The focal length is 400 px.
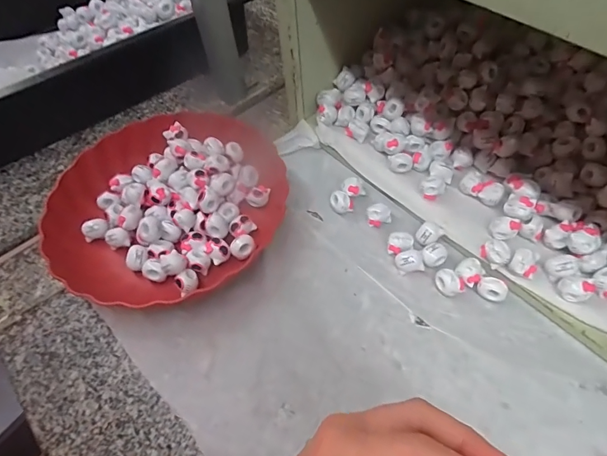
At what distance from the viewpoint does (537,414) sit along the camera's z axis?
31.6 centimetres

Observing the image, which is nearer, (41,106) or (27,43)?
(41,106)

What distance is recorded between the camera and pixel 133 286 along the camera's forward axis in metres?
0.404

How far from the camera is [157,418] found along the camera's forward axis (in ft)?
1.107

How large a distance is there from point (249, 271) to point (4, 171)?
0.362m

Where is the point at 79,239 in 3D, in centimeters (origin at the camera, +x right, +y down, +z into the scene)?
(-23.6, 1.2, 41.7)

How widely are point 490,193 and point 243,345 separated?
11.36 inches

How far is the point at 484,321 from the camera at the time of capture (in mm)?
366

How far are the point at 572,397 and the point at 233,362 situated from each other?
285 millimetres

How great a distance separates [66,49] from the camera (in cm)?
56.7

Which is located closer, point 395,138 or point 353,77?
point 395,138

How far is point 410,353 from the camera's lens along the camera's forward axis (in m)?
0.352

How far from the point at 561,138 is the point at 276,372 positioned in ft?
1.227

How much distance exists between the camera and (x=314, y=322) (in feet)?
1.219

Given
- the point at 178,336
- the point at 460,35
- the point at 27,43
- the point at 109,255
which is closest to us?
the point at 178,336

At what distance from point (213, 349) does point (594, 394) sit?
1.061ft

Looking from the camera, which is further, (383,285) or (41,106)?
(41,106)

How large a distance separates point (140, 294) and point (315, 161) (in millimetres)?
250

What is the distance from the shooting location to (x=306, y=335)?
1.198 feet

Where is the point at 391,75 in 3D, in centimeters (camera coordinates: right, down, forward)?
(10.4, -17.9, 46.6)

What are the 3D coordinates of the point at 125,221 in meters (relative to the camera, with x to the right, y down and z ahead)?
(-0.186, -0.007, 0.414)

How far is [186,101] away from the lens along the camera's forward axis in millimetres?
564

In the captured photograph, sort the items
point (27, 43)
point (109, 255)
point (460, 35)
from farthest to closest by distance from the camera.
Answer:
point (27, 43)
point (460, 35)
point (109, 255)
